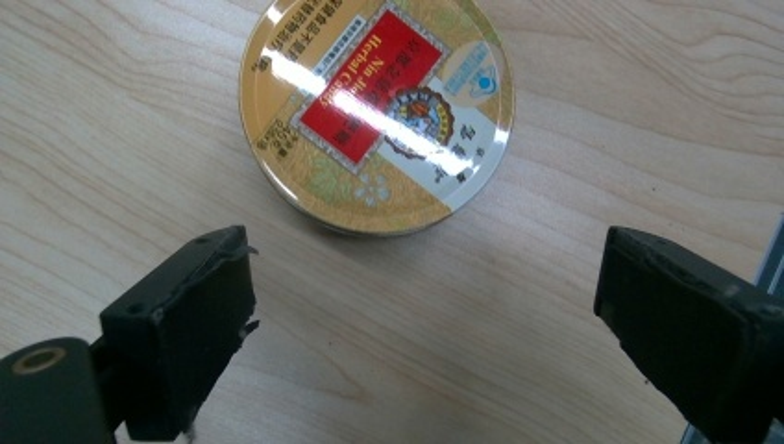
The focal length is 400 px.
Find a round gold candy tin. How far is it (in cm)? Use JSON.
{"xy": [376, 95], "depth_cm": 10.0}
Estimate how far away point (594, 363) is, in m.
0.128
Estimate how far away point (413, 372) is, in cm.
12.3
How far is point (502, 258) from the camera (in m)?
0.126
